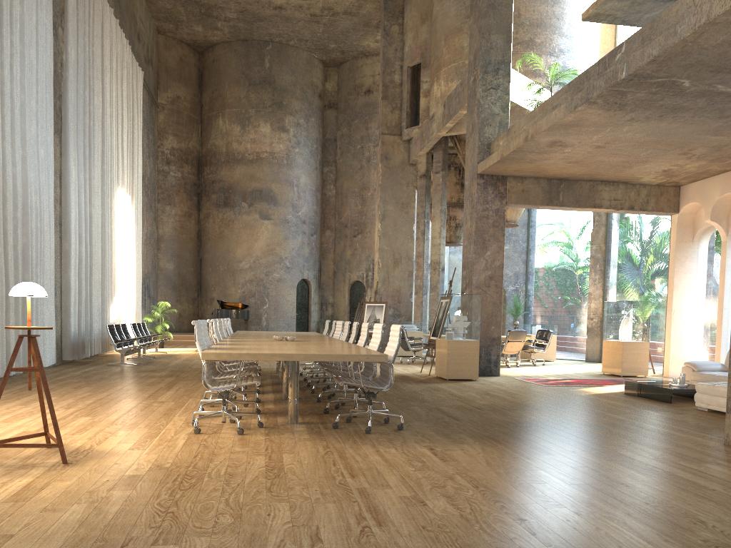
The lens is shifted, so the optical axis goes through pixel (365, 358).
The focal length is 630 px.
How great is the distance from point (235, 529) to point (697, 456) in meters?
3.95

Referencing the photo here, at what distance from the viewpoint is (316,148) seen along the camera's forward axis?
25680mm

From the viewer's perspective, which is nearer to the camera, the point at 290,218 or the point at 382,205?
the point at 382,205

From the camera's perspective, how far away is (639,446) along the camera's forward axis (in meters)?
5.55

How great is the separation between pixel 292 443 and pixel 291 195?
68.3 feet

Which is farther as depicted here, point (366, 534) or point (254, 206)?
point (254, 206)

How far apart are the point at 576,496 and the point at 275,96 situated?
77.3 feet

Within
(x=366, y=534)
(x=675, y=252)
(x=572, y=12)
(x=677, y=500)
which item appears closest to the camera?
(x=366, y=534)

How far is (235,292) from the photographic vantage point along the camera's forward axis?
80.7ft

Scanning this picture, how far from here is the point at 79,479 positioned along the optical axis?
4033mm

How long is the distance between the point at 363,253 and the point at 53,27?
15.0m

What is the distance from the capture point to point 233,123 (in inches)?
953

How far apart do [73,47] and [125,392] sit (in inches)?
331

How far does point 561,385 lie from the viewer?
1062cm

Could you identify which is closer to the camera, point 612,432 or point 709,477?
point 709,477

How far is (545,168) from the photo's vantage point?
11361 millimetres

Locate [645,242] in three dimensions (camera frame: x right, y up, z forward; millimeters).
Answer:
(15419, 6377, 34523)

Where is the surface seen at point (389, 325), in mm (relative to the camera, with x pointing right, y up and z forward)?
(720, 1018, 18897)

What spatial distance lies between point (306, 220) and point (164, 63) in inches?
308

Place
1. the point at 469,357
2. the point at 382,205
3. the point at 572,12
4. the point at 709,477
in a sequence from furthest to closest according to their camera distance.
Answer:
the point at 382,205
the point at 572,12
the point at 469,357
the point at 709,477

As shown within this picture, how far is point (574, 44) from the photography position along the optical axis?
15.0 metres

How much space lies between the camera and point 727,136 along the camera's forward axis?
9.19 metres

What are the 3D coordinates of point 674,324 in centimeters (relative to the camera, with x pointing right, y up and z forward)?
(631, 71, 1282)
